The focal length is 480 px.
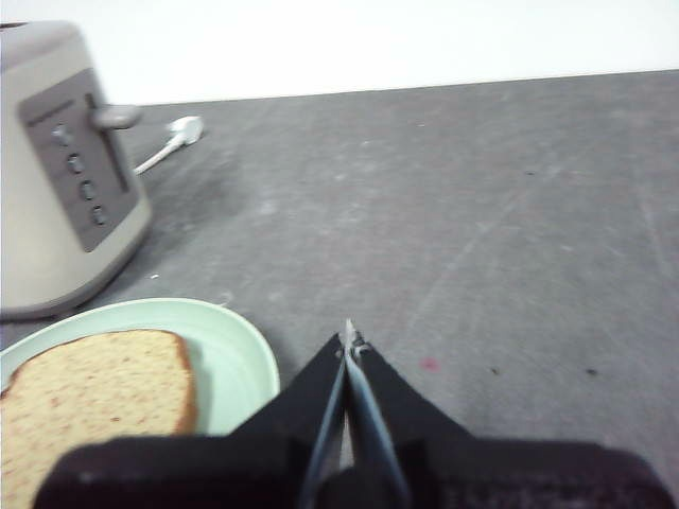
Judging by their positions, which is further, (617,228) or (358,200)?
(358,200)

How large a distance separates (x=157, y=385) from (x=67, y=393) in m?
0.05

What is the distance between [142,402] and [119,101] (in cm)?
71.8

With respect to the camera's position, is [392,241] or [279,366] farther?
[392,241]

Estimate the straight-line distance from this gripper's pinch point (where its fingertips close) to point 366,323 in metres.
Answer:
0.19

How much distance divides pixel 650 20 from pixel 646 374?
1.822 feet

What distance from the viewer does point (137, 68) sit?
787mm

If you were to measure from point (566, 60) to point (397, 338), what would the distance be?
0.55 meters

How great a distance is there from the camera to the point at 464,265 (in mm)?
353

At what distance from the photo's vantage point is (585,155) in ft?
1.53

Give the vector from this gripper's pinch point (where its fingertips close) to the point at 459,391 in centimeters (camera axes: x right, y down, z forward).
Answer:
(6.2, 5.1, 13.0)

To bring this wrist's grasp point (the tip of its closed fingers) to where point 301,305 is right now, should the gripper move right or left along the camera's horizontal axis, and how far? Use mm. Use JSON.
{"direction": "left", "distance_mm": 33}

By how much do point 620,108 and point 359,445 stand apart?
1.894 feet

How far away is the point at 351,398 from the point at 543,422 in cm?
17.0

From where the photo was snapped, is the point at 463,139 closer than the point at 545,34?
Yes

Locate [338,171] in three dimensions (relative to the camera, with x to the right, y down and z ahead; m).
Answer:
(-0.010, -0.089, 0.519)

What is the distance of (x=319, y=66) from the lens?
73.0 cm

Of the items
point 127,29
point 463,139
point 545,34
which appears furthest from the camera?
point 127,29

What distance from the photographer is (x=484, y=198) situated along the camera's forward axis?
0.42 meters

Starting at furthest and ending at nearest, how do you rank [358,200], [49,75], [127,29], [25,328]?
[127,29], [358,200], [25,328], [49,75]

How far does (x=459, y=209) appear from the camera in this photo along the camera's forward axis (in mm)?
417

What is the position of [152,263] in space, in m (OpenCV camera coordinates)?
(-0.170, 0.009, 0.416)

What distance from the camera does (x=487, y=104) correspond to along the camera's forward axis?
61.3 cm

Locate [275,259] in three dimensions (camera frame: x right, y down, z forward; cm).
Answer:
(-6.1, 0.5, 39.9)

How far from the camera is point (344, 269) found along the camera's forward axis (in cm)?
37.2

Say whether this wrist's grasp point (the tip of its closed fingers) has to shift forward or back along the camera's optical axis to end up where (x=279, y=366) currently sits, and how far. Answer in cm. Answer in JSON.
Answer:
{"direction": "forward", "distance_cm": 16.9}

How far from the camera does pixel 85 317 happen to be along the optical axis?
32.3cm
